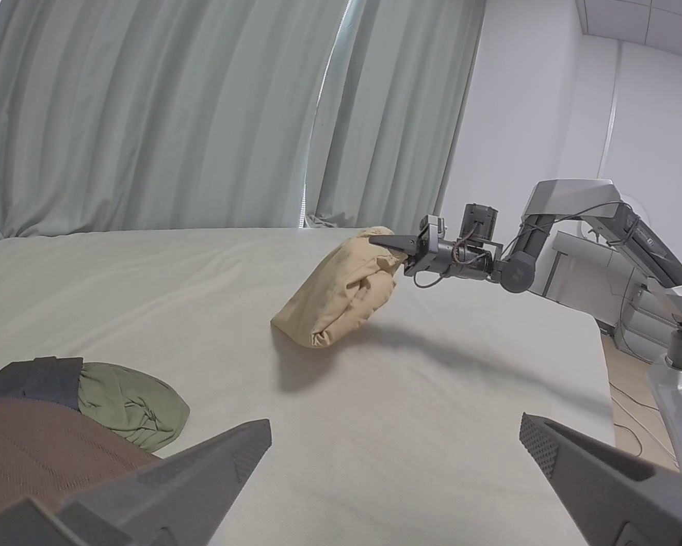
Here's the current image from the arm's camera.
What's the depth to the spot at (272, 510)? Round it. Answer: roughly 19 cm
Distance from the spot at (272, 510) to the spot at (557, 169)? Round it. Answer: roughly 291 cm
How far back from the lens is the spot at (515, 54)? Round it. Answer: roughly 156 cm
Check if the spot at (600, 403) is closer to camera than the spot at (557, 169). Write 1 for yes and 0 for no. Answer: 1
